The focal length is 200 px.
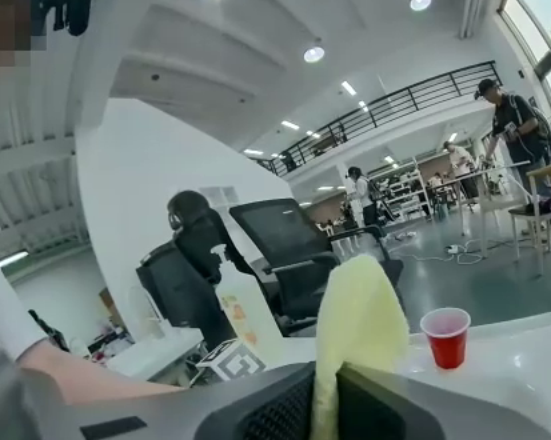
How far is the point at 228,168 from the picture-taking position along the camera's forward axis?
3756 mm

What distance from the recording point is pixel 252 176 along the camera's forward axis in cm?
418.2

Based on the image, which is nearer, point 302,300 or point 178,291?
point 302,300

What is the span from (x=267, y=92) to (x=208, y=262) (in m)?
6.419

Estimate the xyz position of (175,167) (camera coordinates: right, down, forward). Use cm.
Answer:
(-142.8, -77.0, 290.0)

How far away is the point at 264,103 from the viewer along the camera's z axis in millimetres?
6205

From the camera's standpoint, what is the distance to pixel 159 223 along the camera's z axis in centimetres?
232.5

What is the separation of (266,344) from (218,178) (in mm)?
3312

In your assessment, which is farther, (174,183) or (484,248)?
(174,183)

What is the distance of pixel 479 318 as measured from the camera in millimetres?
650

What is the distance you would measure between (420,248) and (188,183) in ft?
10.994

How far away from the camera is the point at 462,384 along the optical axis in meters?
0.136

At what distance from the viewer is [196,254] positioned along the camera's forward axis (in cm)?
114.6

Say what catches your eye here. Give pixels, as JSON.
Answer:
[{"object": "yellow cloth", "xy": [352, 315]}]

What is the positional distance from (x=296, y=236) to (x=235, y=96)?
21.796 feet

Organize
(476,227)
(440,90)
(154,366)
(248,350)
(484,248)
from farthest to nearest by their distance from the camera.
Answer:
1. (440,90)
2. (476,227)
3. (484,248)
4. (154,366)
5. (248,350)

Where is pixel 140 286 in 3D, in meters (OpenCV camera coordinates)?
(-1.139, 0.484, 1.538)

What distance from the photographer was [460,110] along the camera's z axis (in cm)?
362.3
